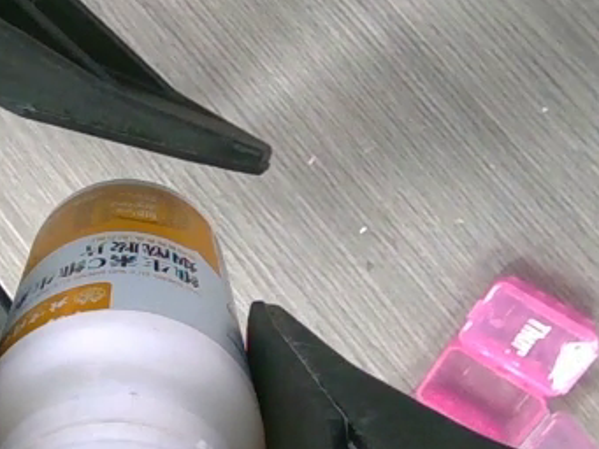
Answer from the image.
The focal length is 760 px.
Question: Kindly provide the distance between the surface at column 468, row 123 and the surface at column 401, row 404. Use a full sentence.
Answer: The distance separating the surface at column 468, row 123 and the surface at column 401, row 404 is roughly 21.6 centimetres.

Question: how far is it the surface at column 369, row 416 to the surface at column 134, row 363
Use a full sentence.
Answer: The surface at column 369, row 416 and the surface at column 134, row 363 sit about 4.0 centimetres from each other.

Question: Measure the surface at column 139, row 344 to the surface at column 287, row 88, straight line. Use a full sentence.
Answer: The vector from the surface at column 139, row 344 to the surface at column 287, row 88 has a length of 21.3 centimetres.

Question: The surface at column 369, row 416 — depth? Use a full sentence.
Answer: Measured from the camera, the surface at column 369, row 416 is 9.0 centimetres away.

Question: Estimate the camera's range to the surface at column 464, row 230. Use a full sentence.
Answer: Seen from the camera, the surface at column 464, row 230 lies at a depth of 30.7 centimetres.

Question: What is the distance between the camera and the surface at column 134, row 363? Use a full sentence.
Answer: The depth of the surface at column 134, row 363 is 11.3 centimetres.

